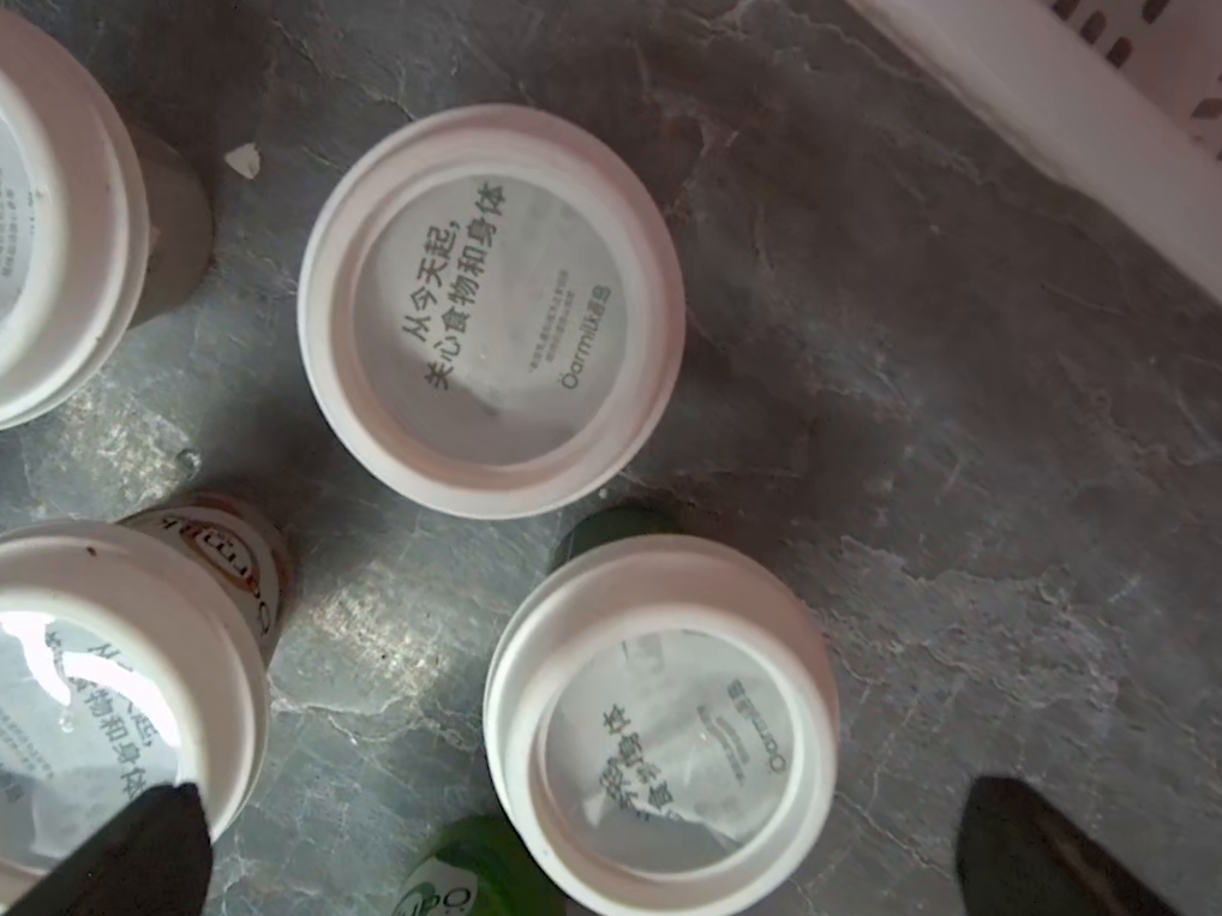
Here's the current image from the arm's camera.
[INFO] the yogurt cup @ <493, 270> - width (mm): 70
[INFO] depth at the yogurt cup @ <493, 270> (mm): 150
